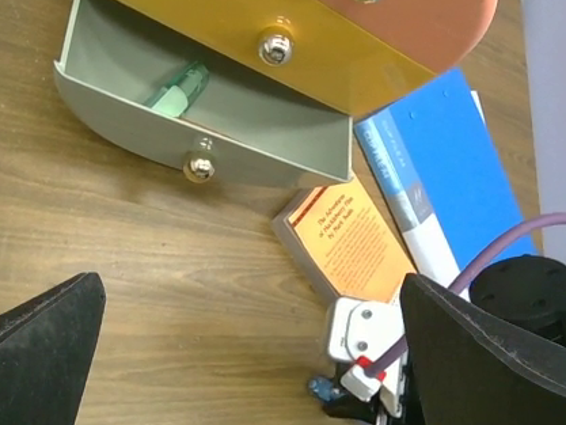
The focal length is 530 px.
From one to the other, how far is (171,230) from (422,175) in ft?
1.02

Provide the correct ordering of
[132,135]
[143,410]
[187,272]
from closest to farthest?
1. [132,135]
2. [143,410]
3. [187,272]

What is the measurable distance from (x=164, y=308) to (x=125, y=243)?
0.06 metres

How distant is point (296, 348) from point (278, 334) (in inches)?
0.89

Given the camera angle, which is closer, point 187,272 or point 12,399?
point 12,399

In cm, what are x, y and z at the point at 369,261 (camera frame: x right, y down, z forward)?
(8.3, 4.7, 50.8)

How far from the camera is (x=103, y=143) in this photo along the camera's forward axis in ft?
1.26

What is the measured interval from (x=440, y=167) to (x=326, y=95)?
286mm

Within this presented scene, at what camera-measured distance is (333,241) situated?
48.2 centimetres

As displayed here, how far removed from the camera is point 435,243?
583 millimetres

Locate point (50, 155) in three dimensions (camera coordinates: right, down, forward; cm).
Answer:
(-15.8, -3.9, 35.9)

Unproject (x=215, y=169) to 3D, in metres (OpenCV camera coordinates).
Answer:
(-0.049, -0.031, 0.387)

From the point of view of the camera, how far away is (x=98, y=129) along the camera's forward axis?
33.8cm

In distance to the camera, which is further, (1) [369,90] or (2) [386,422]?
(1) [369,90]

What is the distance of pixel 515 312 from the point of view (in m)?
0.28

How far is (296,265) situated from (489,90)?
456 millimetres

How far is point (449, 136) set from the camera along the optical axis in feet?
2.14

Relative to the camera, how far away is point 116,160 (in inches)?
15.29

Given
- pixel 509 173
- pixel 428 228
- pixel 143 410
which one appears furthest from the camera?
pixel 509 173

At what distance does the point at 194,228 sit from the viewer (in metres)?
0.42

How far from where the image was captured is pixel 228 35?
32.4 centimetres

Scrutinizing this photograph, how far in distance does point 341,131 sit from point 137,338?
0.22 meters

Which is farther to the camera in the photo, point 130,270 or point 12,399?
point 130,270
